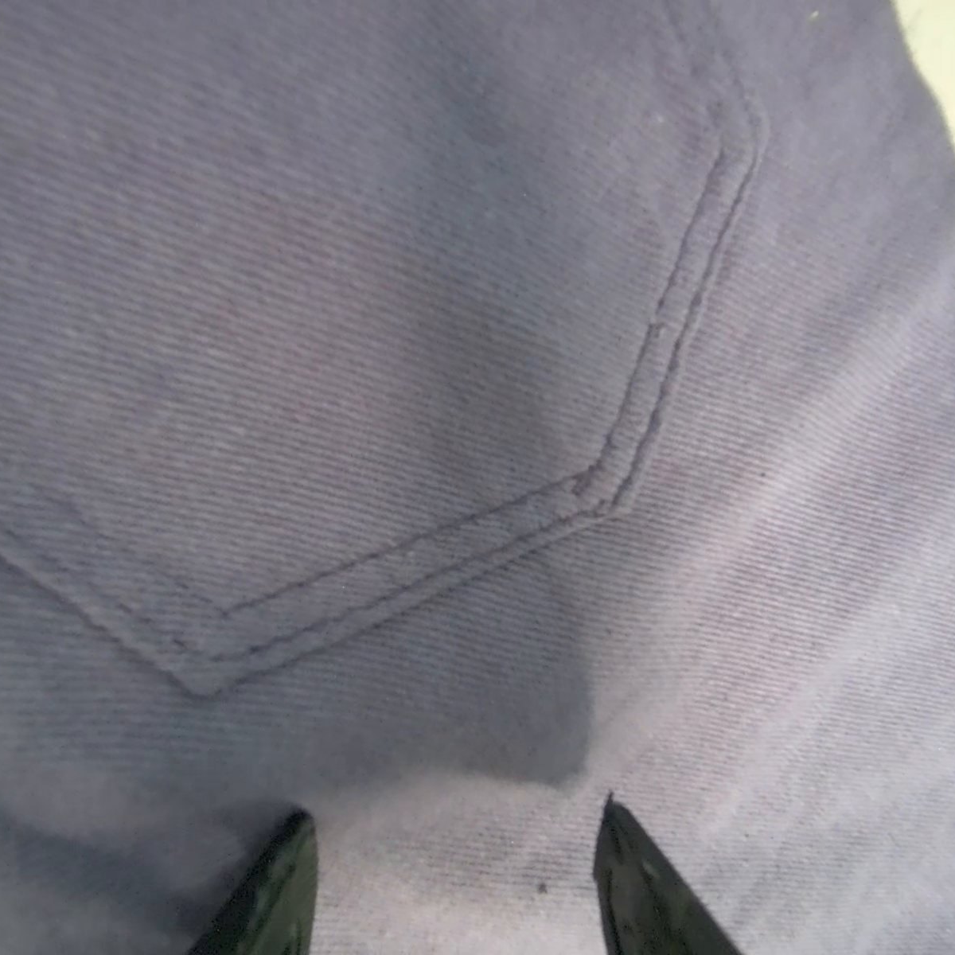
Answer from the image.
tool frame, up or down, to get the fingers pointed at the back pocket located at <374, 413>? up
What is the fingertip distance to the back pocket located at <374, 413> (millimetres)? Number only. 66
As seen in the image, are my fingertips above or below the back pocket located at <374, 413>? below
